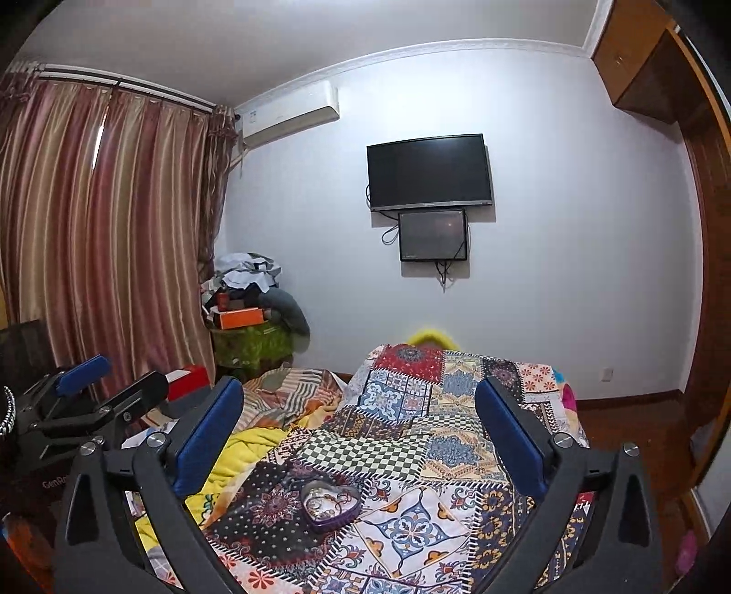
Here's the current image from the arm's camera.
What is the depth value of the surface at (359, 401), in inches? -> ~31.5 in.
Tell me how far into the scene the surface at (125, 306) sits, measured from the camera. Answer in inches. -> ~52.4 in.
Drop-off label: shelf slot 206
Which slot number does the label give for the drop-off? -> The label gives slot 206.
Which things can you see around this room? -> There is a bed with a patchwork cover, a heart-shaped container, a wall-mounted screen, an air conditioner, striped curtains, a pile of clothes and wooden cabinets.
Please report the distance between the lens and the surface at (213, 120). Answer in inches. -> ~71.9 in.
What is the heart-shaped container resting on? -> The patchwork-patterned bed cover
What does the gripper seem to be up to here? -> It seems to be open and facing the bed, perhaps about to pick something up, though the exact task isn't clear.
Need the farther of the surface at (370, 299) and the quilt at (434, 411) from the camera. -> The surface at (370, 299).
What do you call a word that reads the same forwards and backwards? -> A palindrome
